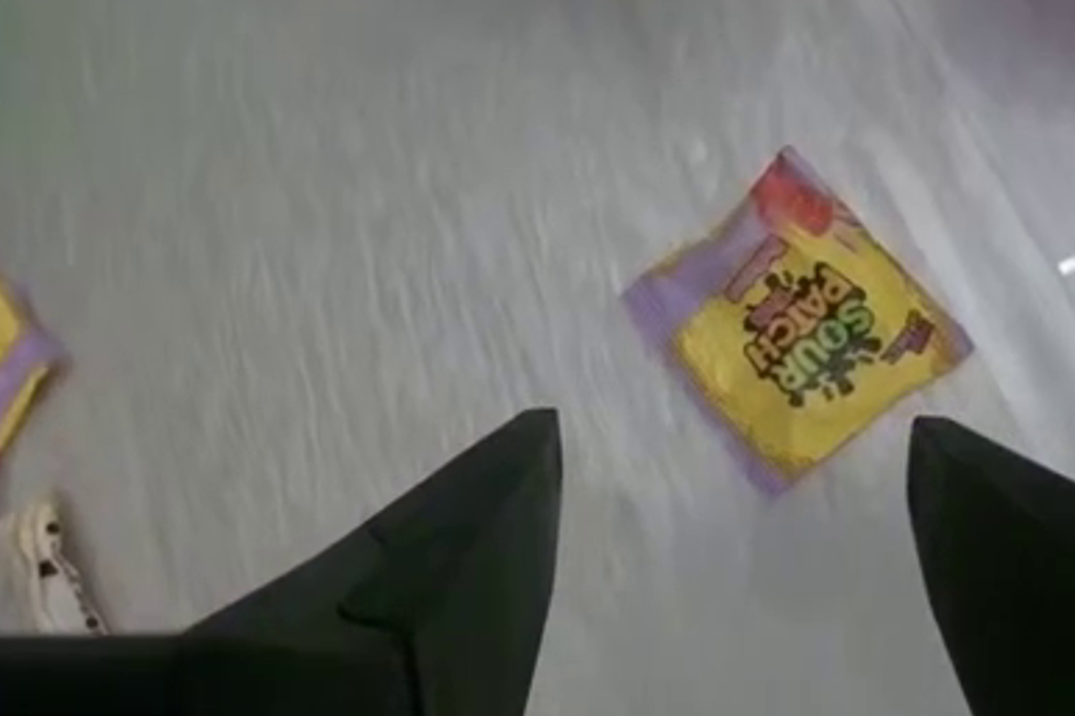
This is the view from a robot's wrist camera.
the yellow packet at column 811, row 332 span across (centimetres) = 7.3
